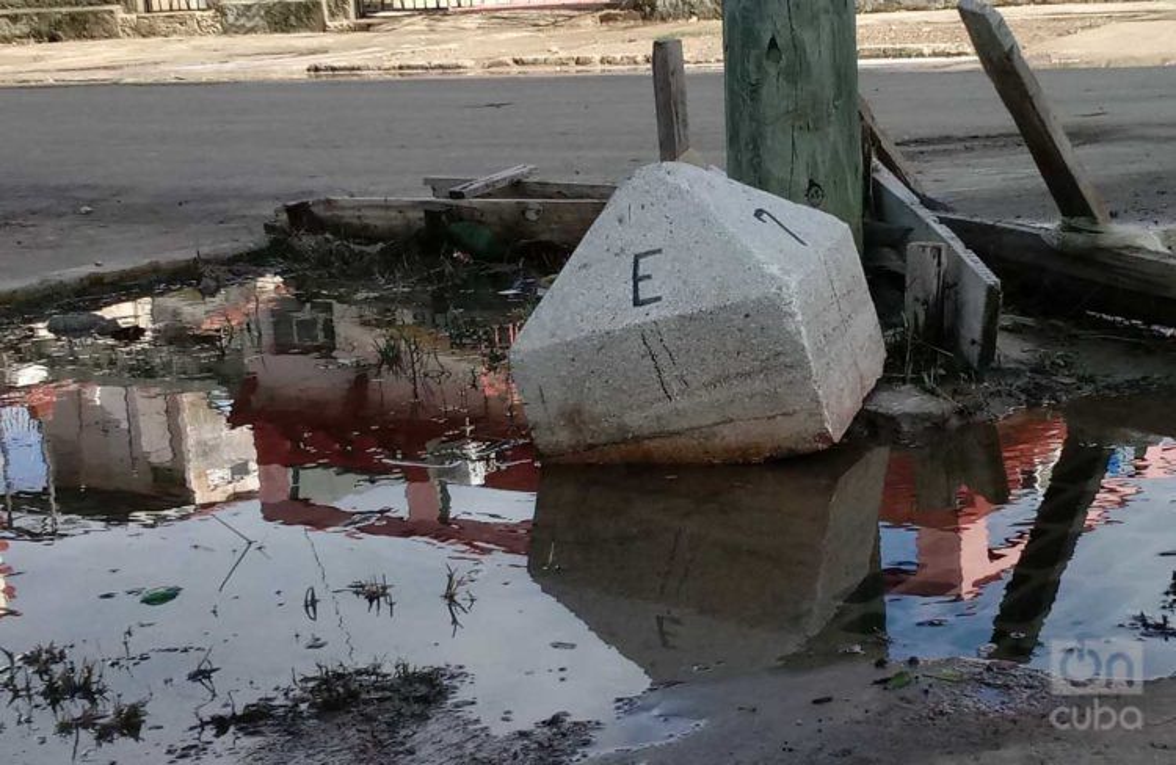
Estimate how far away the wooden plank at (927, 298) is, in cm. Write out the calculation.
Edges: (926, 241), (923, 341)
Real size ≈ 35.2 cm
Size in the image = √((926 − 923)² + (341 − 241)²) = 100 px
Focal length ≈ 1500 px
Distance = focal length × real size / size in the image = 1500 × 35.2 / 100 = 528.0 cm
